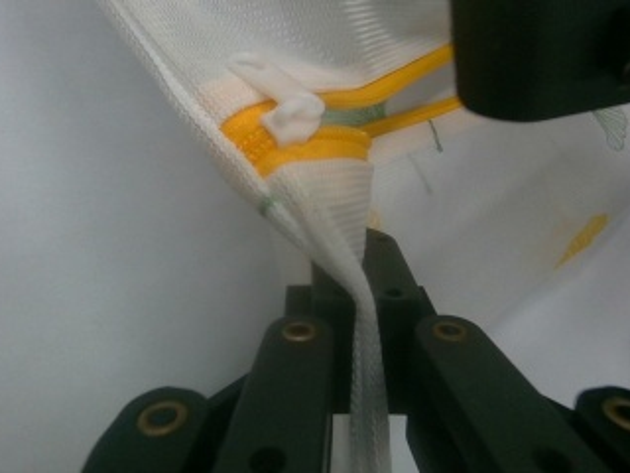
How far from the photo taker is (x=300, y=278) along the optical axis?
0.379ft

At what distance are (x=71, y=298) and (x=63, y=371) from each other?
1.7cm

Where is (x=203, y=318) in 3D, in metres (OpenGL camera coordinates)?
(-0.030, -0.022, -0.116)

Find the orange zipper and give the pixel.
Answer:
(315, 148)

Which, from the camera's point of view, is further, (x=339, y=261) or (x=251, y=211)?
(x=251, y=211)

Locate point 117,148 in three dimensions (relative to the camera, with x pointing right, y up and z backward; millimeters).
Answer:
(-54, 24, -114)

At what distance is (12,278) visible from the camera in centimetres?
9.8

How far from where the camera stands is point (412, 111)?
0.163 metres

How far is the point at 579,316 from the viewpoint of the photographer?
205mm

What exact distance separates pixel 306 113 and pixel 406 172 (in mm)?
78

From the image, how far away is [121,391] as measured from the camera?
10.4 cm

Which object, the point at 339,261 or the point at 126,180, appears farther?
the point at 126,180

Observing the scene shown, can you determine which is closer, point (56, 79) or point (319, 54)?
point (56, 79)

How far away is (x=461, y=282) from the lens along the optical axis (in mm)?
173

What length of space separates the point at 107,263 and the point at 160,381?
0.109 ft

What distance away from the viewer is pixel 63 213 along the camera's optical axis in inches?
4.16

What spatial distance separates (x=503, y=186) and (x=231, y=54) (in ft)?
0.422

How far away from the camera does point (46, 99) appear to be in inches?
4.29
